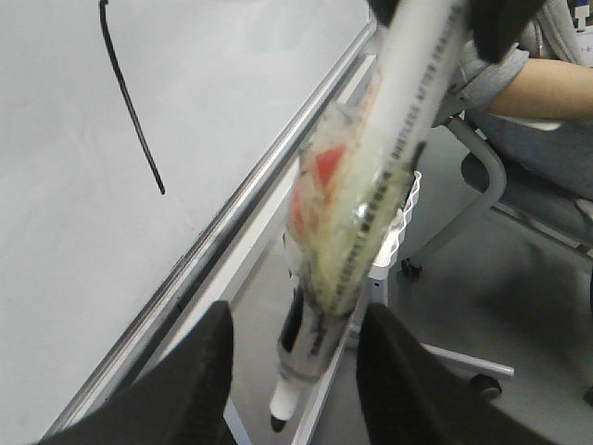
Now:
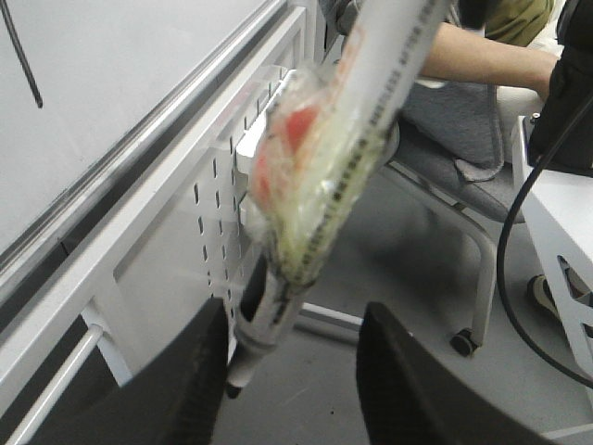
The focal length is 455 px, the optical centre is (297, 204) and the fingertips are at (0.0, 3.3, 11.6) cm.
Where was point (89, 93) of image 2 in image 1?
[197, 174]
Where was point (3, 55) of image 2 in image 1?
[133, 155]
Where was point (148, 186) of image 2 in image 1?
[244, 242]
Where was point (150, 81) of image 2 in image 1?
[243, 153]
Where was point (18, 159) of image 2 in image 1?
[149, 237]
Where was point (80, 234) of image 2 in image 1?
[193, 291]
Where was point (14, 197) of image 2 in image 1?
[146, 268]
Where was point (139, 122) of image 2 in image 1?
[236, 190]
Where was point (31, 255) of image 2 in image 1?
[159, 313]
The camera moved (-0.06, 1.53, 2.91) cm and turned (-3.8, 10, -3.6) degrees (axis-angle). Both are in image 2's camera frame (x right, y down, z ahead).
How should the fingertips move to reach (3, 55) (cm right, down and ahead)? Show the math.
Match in image 1: (133, 155)
Lens distortion: small
Without the rotation = (133, 155) rotated by (3.8, -10, 3.6) degrees = (39, 105)
Shift in y = 105 − 55 = 50 px
Pixels from centre = 105 − 204 = -99 px
Depth = (focal length × move down − pixels from centre × move ahead) / shift = (455 × 1.53 − (-99) × 2.91) / 50 = (696.15 − (-288.09)) / 50 = 984.24 / 50 = 19.7 cm
Right of the camera = (x − centre x) × depth / focal length = (3 − 297) × 19.7 / 455 = -12.7 cm
Down from the camera = (y − centre y) × depth / focal length = (55 − 204) × 19.7 / 455 = -6.5 cm
Offset = (right, down, depth) − fingertips = (-12.7, -6.5, 19.7) − (0.0, 3.3, 11.6) = (-12.7, -9.8, 8.1) cm
Between the fingers? no
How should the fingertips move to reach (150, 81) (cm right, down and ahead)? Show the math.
Match in image 1: (243, 153)
Lens distortion: small
Without the rotation = (243, 153) rotated by (3.8, -10, 3.6) degrees = (163, 114)
Shift in y = 114 − 81 = 33 px
Pixels from centre = 114 − 204 = -90 px
Depth = (focal length × move down − pixels from centre × move ahead) / shift = (455 × 1.53 − (-90) × 2.91) / 33 = (696.15 − (-261.9)) / 33 = 958.05 / 33 = 29.0 cm
Right of the camera = (x − centre x) × depth / focal length = (150 − 297) × 29.0 / 455 = -9.4 cm
Down from the camera = (y − centre y) × depth / focal length = (81 − 204) × 29.0 / 455 = -7.8 cm
Offset = (right, down, depth) − fingertips = (-9.4, -7.8, 29.0) − (0.0, 3.3, 11.6) = (-9.4, -11.1, 17.4) cm
Between the fingers? no
